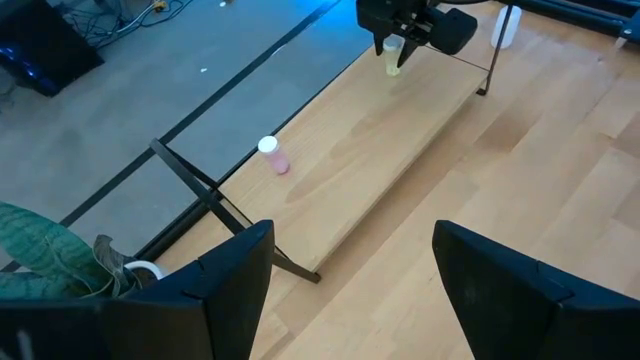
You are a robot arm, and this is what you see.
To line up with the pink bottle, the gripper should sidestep left.
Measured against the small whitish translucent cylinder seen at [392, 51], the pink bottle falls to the left in the image.
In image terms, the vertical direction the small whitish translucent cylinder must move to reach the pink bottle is down.
